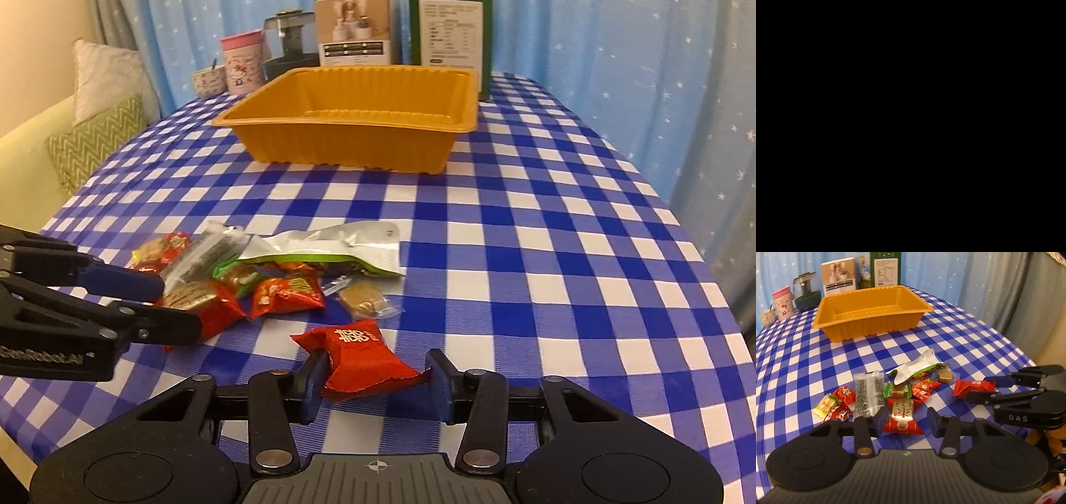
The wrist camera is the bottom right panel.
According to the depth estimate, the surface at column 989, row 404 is 15.6 centimeters from the camera.
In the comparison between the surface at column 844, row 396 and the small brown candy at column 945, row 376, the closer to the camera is the surface at column 844, row 396.
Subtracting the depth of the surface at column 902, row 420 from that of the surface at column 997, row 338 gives 20.7 centimeters.
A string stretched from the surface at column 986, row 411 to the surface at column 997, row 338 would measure 27.6 centimeters.
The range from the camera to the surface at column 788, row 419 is 16.7 centimeters.
